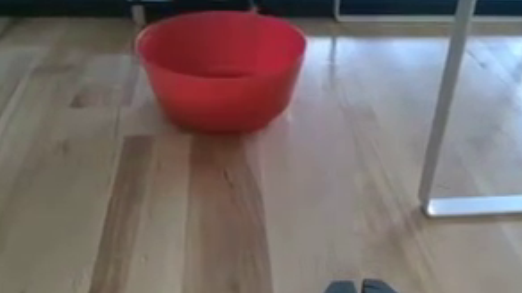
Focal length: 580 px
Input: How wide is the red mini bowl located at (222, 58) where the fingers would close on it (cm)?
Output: 9 centimeters
